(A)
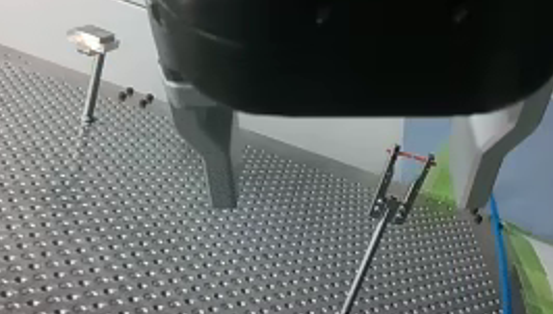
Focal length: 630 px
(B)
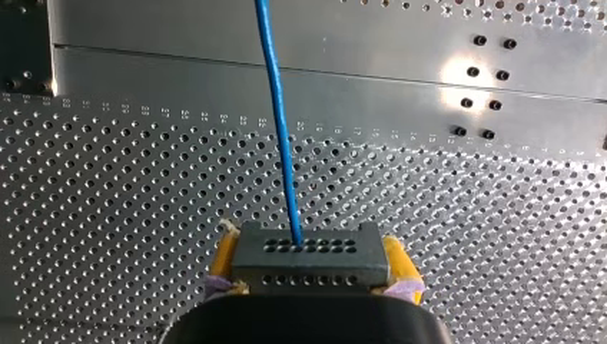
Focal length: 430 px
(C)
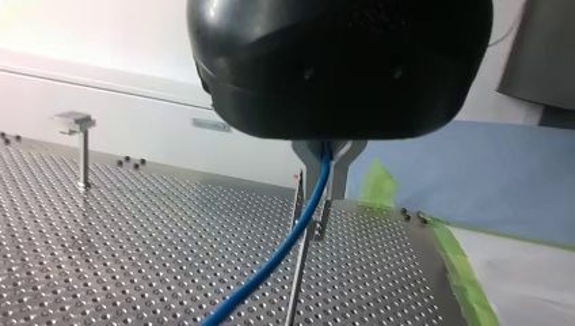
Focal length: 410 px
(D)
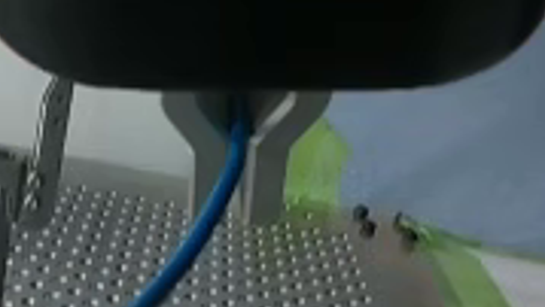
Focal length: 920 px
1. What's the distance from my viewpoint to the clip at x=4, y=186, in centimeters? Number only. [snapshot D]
26.5
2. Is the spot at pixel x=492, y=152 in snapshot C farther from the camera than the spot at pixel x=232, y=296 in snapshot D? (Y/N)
Y
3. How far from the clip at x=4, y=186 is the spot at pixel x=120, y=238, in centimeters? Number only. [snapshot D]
28.4
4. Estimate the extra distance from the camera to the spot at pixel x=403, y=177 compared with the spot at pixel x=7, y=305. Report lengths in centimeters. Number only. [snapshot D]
42.4
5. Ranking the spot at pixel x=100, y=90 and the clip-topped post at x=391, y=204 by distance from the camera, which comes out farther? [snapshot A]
spot at pixel x=100, y=90
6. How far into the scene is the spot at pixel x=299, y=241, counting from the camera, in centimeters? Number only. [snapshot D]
60.3
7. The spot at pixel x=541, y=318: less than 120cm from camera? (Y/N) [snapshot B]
Y
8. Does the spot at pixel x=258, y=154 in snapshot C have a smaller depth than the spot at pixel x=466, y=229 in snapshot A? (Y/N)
N
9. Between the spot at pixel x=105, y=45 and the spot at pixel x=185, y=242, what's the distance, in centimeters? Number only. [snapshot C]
116.0
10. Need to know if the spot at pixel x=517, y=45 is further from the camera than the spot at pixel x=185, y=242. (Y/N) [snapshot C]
Y
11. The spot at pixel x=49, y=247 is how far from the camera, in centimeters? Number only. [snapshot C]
47.4
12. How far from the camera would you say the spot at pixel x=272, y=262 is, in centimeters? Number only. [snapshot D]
56.0
